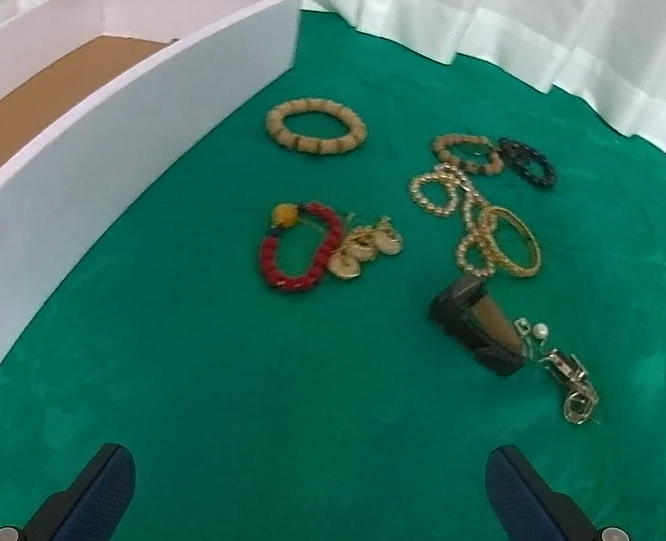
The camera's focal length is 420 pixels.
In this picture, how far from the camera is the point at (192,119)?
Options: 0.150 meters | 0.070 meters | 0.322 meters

0.322 meters

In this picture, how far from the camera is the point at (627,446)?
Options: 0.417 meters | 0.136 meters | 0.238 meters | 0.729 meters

0.238 meters

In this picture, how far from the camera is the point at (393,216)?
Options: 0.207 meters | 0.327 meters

0.327 meters

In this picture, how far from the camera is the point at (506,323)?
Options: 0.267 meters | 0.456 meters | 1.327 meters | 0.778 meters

0.267 meters

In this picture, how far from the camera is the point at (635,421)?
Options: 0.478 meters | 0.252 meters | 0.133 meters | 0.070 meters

0.252 meters

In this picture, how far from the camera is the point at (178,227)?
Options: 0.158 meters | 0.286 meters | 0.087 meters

0.286 meters

